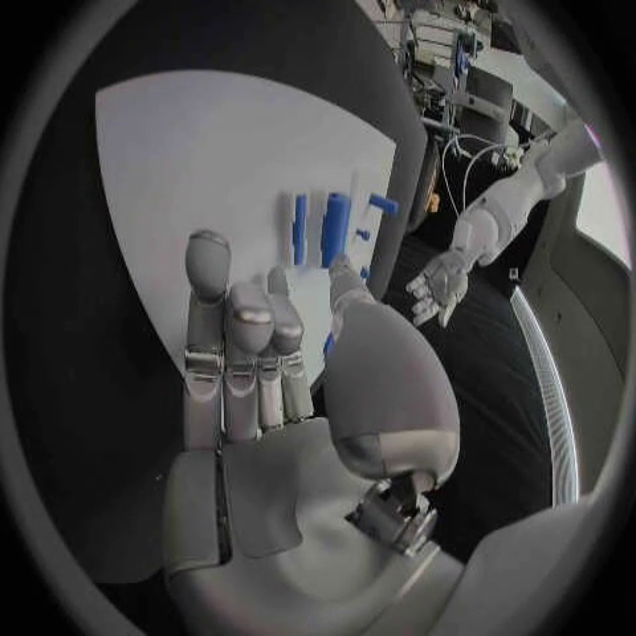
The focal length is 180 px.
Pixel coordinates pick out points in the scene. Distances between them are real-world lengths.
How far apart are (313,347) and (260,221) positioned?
0.715 ft

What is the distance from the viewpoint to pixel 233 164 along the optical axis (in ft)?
0.28

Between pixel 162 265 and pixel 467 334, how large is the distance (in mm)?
1742

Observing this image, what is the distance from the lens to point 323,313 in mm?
289

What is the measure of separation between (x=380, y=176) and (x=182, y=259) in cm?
29.6

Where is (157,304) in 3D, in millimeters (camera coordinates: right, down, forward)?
(-94, -7, 81)

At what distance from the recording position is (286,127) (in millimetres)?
99

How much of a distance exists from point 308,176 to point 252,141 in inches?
2.38

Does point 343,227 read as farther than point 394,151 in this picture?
No

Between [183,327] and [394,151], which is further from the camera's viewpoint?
[394,151]

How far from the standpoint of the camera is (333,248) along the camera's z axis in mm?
170

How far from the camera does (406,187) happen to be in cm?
41.6

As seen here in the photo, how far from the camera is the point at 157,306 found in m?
0.08

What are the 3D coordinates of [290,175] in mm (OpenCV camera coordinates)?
(-18, -90, 122)

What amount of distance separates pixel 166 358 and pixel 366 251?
341 mm

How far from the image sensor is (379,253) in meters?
0.45

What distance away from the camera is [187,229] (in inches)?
3.24

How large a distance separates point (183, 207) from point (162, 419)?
0.14 meters

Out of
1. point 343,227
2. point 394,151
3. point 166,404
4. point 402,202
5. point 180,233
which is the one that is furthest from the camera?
point 402,202

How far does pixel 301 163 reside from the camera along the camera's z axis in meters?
0.12

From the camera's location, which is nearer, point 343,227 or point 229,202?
point 229,202

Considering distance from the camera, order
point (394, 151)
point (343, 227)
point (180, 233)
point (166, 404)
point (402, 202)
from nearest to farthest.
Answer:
point (180, 233) → point (166, 404) → point (343, 227) → point (394, 151) → point (402, 202)

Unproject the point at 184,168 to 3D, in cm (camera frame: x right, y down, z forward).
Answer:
(-6.7, -6.2, 6.5)
